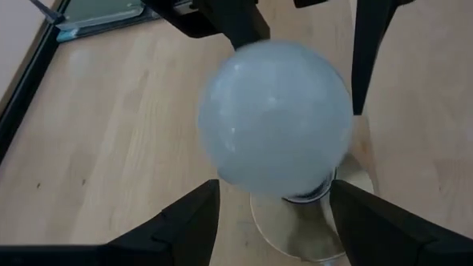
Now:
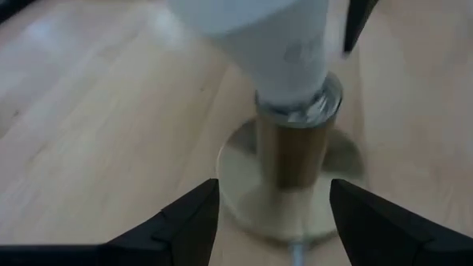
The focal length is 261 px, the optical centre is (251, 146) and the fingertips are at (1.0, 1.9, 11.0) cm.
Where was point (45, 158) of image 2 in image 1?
[118, 216]
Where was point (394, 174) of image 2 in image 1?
[401, 179]
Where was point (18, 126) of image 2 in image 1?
[89, 192]
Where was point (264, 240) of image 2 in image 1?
[300, 264]
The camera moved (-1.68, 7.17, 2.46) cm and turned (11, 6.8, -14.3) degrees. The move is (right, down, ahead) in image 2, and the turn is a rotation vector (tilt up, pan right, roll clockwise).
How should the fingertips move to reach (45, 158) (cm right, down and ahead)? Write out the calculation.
In image 1: (118, 216)
Lens distortion: small
With the camera's turn undone = (118, 216) rotated by (-11, -6.8, 14.3) degrees = (44, 235)
Shift in y = 235 − 158 = 77 px
Pixels from centre = 235 − 146 = 89 px
Depth = (focal length × move down − pixels from centre × move ahead) / shift = (261 × 7.17 − 89 × 2.46) / 77 = (1871.37 − 218.94) / 77 = 1652.43 / 77 = 21.5 cm
Right of the camera ≈ -17.3 cm
Down from the camera ≈ 1.0 cm
From the fingertips = (right, down, depth) − fingertips = (-17.3, 1.0, 21.5) − (1.0, 1.9, 11.0) = (-18.3, -0.9, 10.5) cm
Between the fingers? no
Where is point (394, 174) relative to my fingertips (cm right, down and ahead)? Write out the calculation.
In image 1: (401, 179)
Lens distortion: small
With the camera's turn undone = (401, 179) rotated by (-11, -6.8, 14.3) degrees = (351, 261)
Shift in y = 261 − 174 = 87 px
Pixels from centre = 261 − 146 = 115 px
Depth = (focal length × move down − pixels from centre × move ahead) / shift = (261 × 7.17 − 115 × 2.46) / 87 = (1871.37 − 282.9) / 87 = 1588.47 / 87 = 18.3 cm
Right of the camera = (x − centre x) × depth / focal length = (394 − 251) × 18.3 / 261 = 10.0 cm
Down from the camera = (y − centre y) × depth / focal length = (174 − 146) × 18.3 / 261 = 2.0 cm
From the fingertips = (right, down, depth) − fingertips = (10.0, 2.0, 18.3) − (1.0, 1.9, 11.0) = (9.0, 0.1, 7.3) cm
Between the fingers? no
